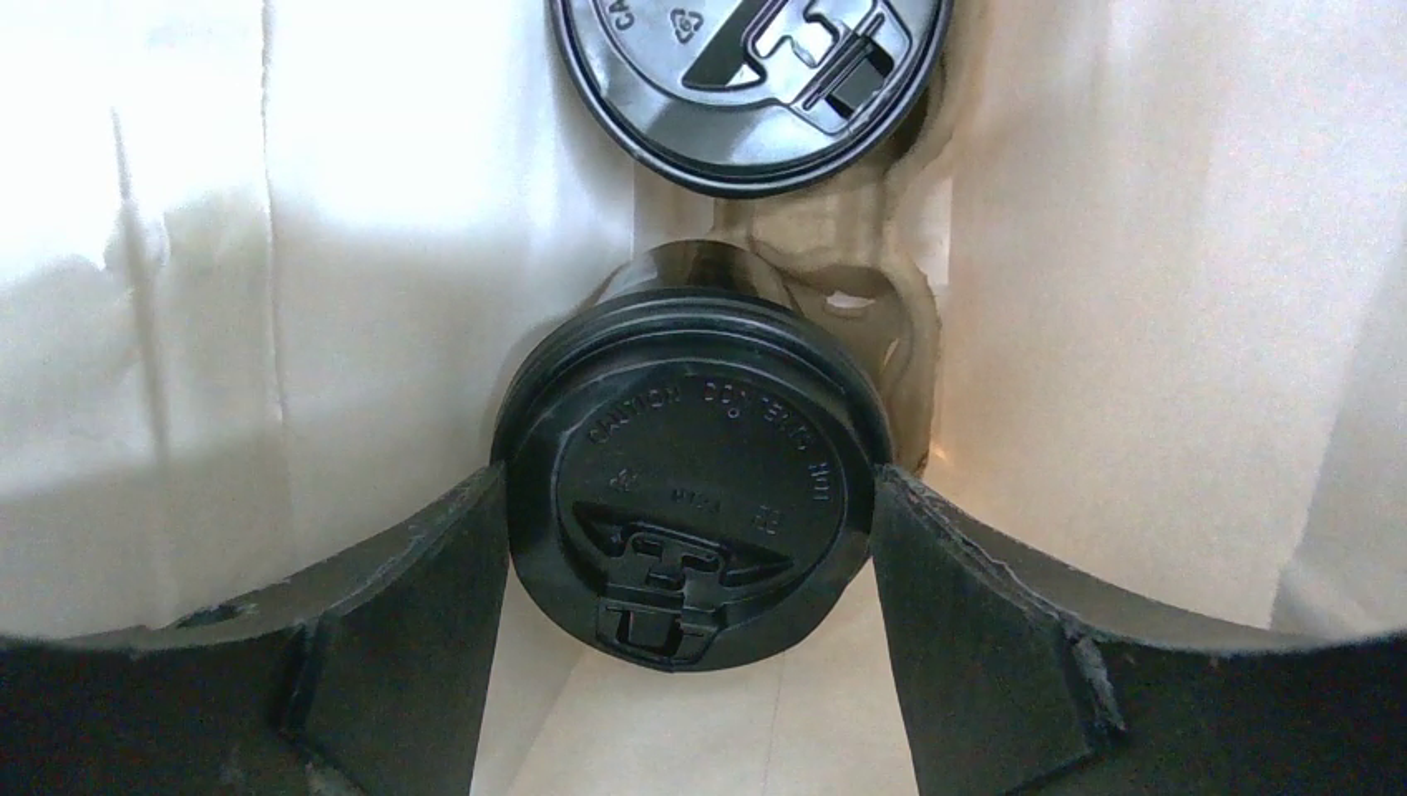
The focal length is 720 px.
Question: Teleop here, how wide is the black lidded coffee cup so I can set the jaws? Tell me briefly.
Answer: Something like 8 cm.

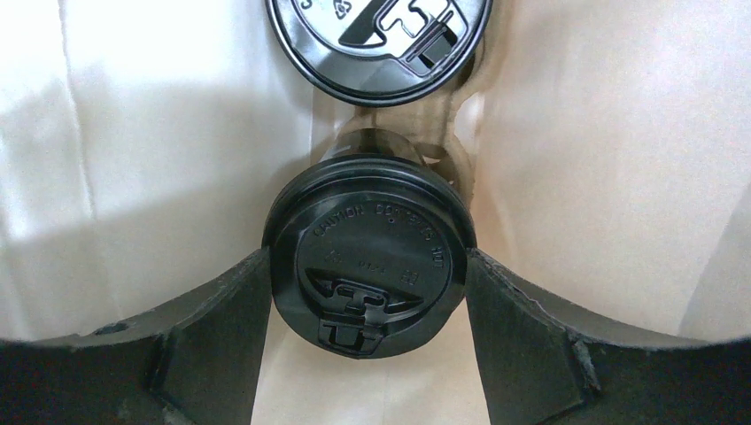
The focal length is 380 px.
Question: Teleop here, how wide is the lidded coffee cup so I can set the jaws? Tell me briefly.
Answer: Something like 8 cm.

